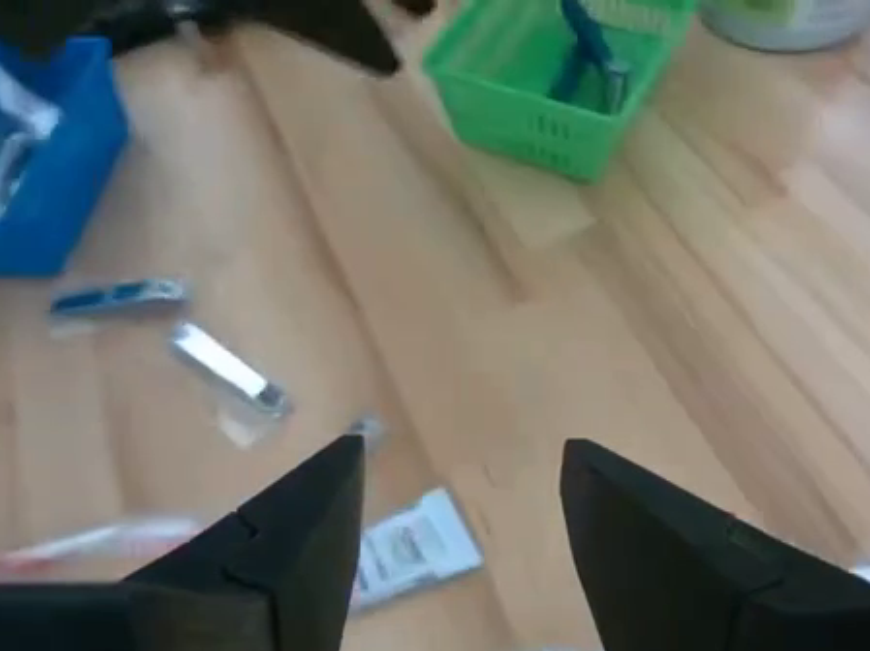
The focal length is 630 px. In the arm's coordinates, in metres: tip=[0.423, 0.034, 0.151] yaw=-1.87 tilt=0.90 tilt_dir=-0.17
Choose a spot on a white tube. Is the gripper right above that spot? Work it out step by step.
White tube: pixel (413, 547)
Going straight down, the gripper lands at: (506, 604)
Gap right in the image ≈ -0.036 m
Gap up in the image ≈ 0.021 m
Image right, in the arm's axes = (cos(yaw), sin(yaw)) = (cos(-1.87), sin(-1.87)) = (-0.295, -0.956)
Image up, in the arm's axes = (-sin(yaw), cos(yaw)) = (0.956, -0.295)
Move = gap right * image right + gap up * image up = -0.036 * (-0.295, -0.956) + 0.021 * (0.956, -0.295) = (0.031, 0.028) m
Target = tip + move = (0.423, 0.034) + (0.031, 0.028) = (0.454, 0.062) m
Length of the move = sqrt(0.031^2 + 0.028^2) = 0.042 m
Lined up (within 0.02 m)? 0.042 >= 0.02, so no
